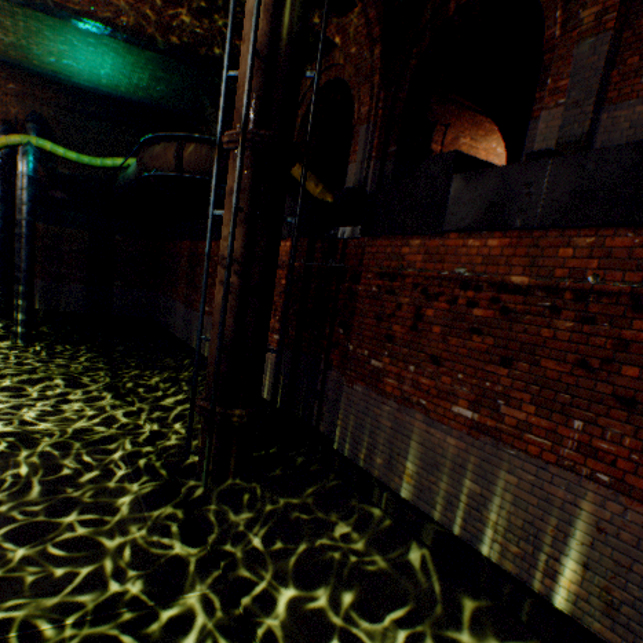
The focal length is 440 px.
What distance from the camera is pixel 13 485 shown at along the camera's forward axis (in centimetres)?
647

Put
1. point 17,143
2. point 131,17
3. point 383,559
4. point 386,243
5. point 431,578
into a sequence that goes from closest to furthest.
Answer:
1. point 431,578
2. point 383,559
3. point 386,243
4. point 131,17
5. point 17,143

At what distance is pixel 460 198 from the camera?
5.63m

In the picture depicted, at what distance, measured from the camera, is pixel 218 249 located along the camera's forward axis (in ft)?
42.9

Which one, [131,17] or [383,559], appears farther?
[131,17]

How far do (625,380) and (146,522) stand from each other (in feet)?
19.7

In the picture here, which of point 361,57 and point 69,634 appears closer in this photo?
point 69,634

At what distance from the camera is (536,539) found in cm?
449

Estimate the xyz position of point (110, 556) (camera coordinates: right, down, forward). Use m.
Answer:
(-2.74, 3.06, 5.25)

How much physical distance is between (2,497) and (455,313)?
278 inches

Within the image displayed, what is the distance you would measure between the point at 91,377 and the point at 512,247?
11.8 m

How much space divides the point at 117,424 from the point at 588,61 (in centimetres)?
1041

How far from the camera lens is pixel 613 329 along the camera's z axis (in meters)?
4.16

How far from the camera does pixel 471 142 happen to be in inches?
701

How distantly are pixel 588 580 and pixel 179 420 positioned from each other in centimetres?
793

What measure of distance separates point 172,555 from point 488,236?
18.0 feet

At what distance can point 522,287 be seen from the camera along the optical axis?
4.91 metres

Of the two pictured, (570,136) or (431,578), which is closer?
(431,578)

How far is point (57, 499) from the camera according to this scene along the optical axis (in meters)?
6.33

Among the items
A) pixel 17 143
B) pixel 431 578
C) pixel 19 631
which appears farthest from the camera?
pixel 17 143

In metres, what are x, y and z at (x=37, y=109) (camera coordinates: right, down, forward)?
(-12.51, -9.25, 19.01)

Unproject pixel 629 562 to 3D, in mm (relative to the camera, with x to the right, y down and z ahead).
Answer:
(2580, 2051, 3832)

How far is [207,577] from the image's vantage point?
5.00 m
